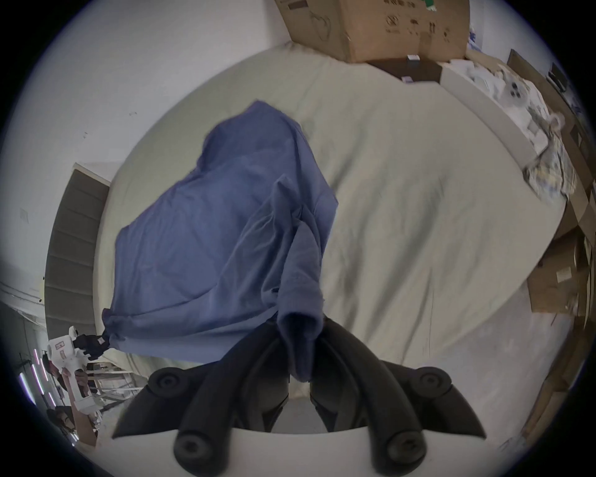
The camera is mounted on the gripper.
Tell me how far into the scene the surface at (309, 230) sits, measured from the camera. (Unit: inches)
8.0 inches or so.

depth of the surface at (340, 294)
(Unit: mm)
The camera is 183 millimetres from the surface at (340, 294).

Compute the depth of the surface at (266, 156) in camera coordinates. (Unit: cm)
The camera is 26.1 centimetres from the surface at (266, 156).

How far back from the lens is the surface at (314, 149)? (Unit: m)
I'd say 0.244 metres.

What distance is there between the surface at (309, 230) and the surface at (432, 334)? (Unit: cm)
About 19.0 centimetres apart.

